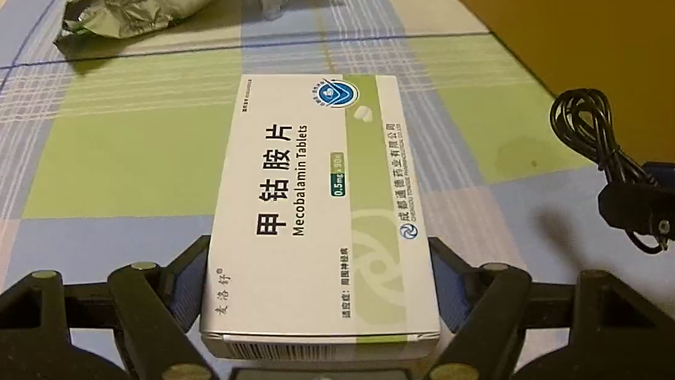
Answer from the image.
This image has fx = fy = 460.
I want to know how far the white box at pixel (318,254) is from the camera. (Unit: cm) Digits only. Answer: 13.4
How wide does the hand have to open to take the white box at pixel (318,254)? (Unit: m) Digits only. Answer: 0.067
